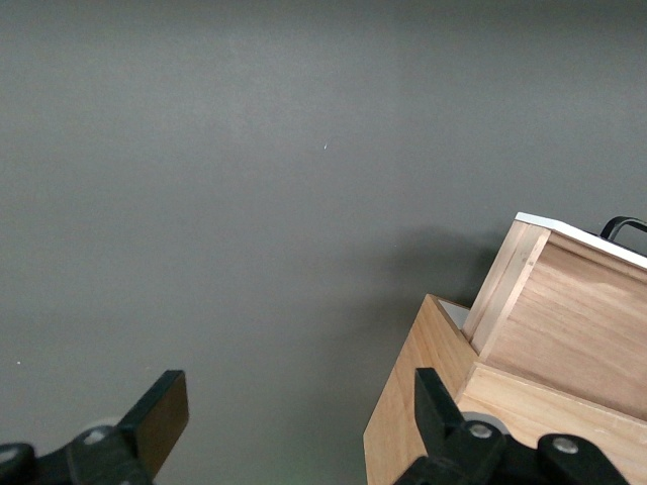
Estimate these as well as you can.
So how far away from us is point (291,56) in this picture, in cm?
50.1 centimetres

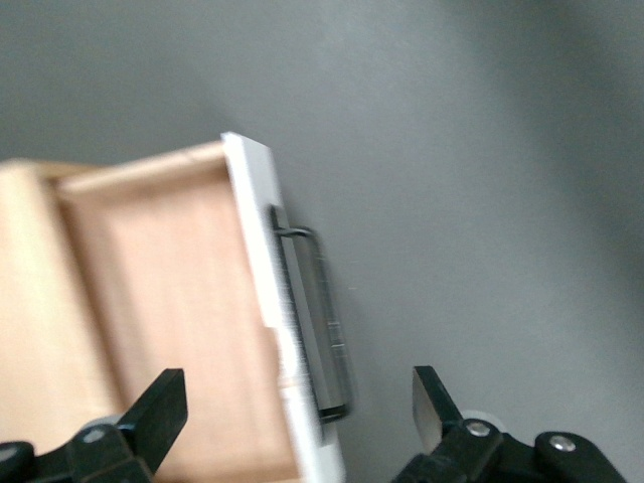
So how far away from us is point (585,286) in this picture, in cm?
42.2 centimetres

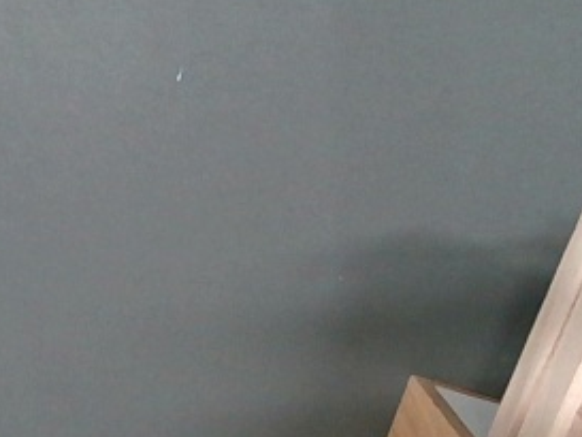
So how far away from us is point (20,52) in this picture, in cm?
52.3 centimetres

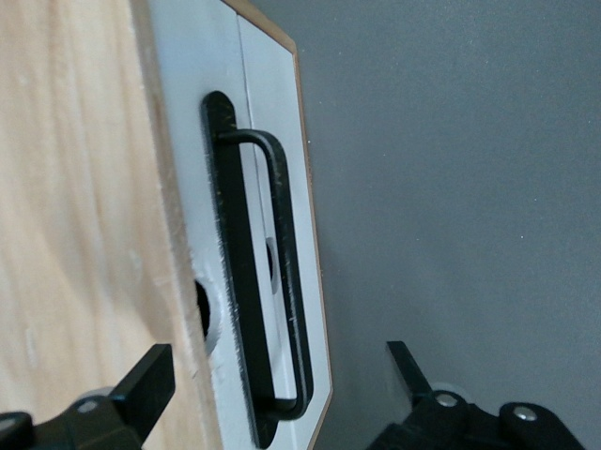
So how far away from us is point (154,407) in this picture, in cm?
13.3 centimetres

